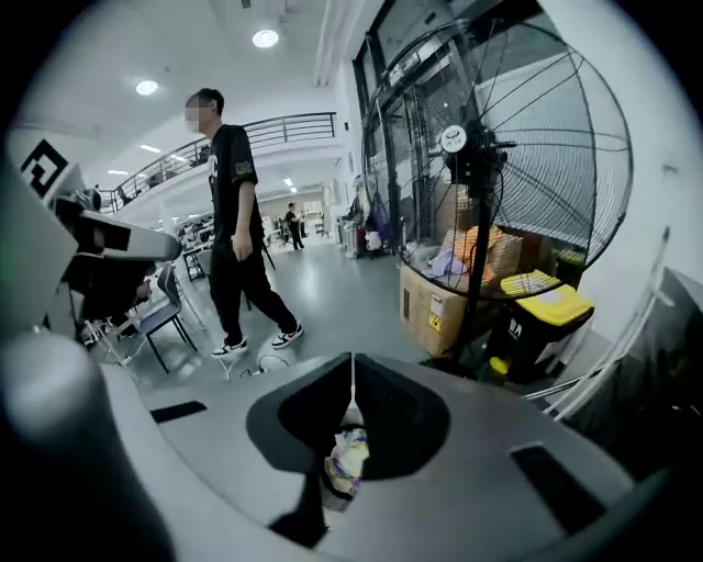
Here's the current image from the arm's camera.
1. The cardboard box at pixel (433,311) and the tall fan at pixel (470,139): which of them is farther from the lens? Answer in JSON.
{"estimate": "cardboard box"}
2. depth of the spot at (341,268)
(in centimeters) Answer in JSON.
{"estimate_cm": 265.6}
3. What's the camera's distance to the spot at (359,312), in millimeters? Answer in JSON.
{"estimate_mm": 1515}
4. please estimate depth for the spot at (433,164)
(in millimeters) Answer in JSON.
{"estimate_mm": 1595}
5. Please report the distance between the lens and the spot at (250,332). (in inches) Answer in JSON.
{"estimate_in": 53.8}
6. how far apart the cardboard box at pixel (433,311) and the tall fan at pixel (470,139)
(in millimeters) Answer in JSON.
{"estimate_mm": 801}
